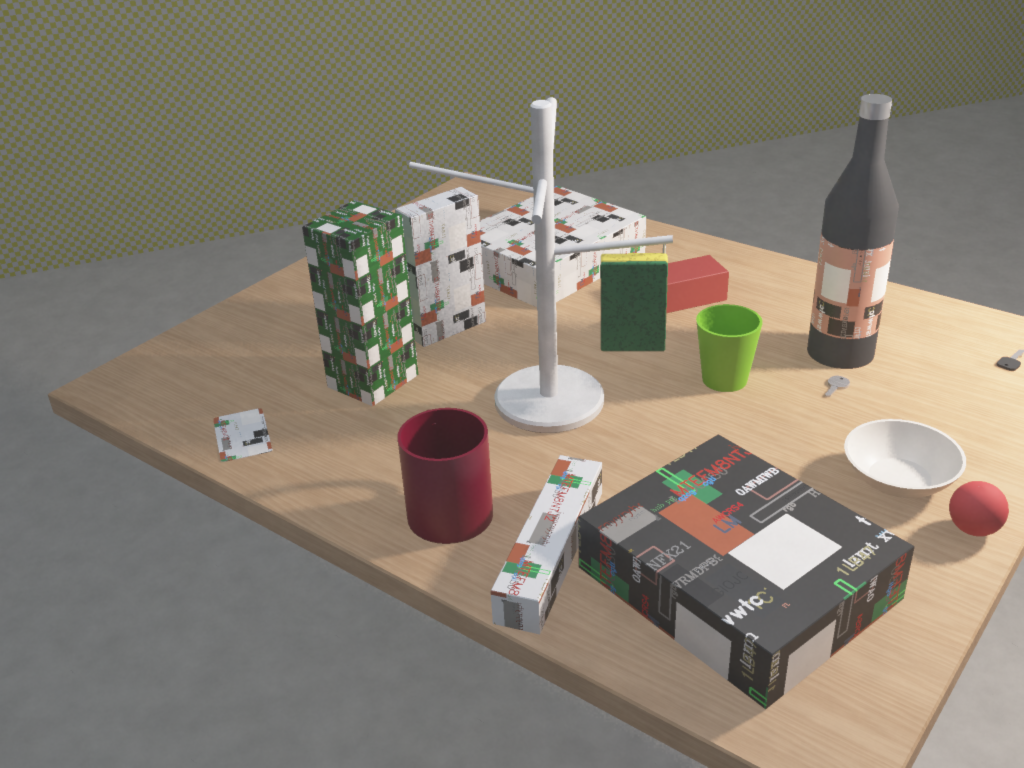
I'm trying to figure out if the key seen at (1010, 361) or the mug seen at (448, 484) is closer to the camera. Which?
Answer: mug
What is the depth value of the point at (401, 191)? Give it in feet.
Answer: 12.0
I'd like the distance from the camera to the box seen at (362, 300). Give it in feet.
Answer: 3.8
What's the 3D distance the key seen at (1010, 361) to the mug seen at (448, 484)? Give it in feet.
Answer: 2.2
the depth at the point at (591, 226)? Give it in feet.
Answer: 4.8
Is the point at (239, 423) or the point at (698, 218) the nearer one?
Answer: point at (239, 423)
